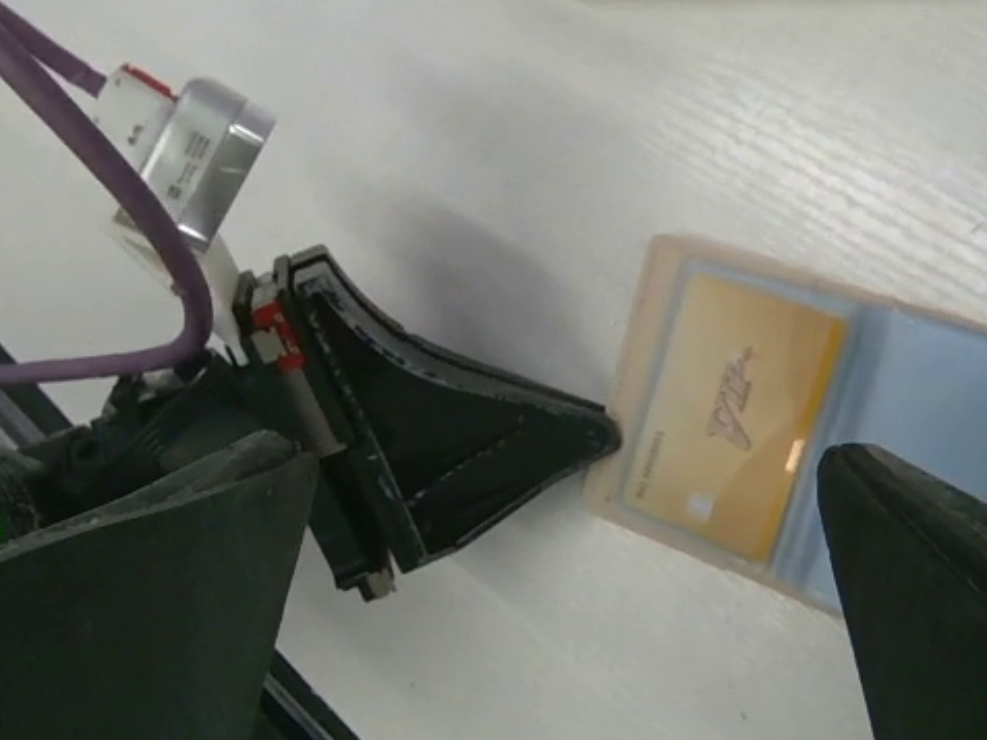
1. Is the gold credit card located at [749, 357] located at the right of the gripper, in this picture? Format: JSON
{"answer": true}
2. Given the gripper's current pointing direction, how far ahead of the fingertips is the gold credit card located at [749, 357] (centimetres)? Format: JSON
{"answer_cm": 11.1}
